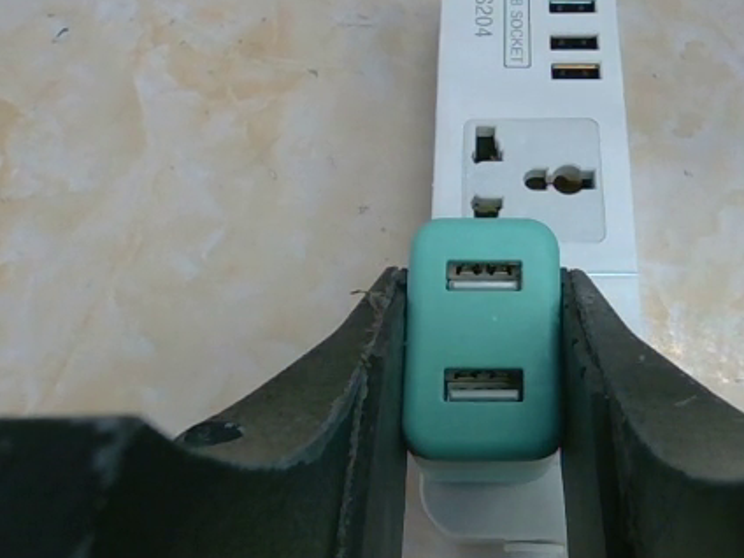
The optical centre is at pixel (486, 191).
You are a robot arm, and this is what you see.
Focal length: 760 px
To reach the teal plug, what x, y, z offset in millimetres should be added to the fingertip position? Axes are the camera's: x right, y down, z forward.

(-1, 13, -32)

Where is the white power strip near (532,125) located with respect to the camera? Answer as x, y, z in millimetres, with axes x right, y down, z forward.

(12, -17, 192)

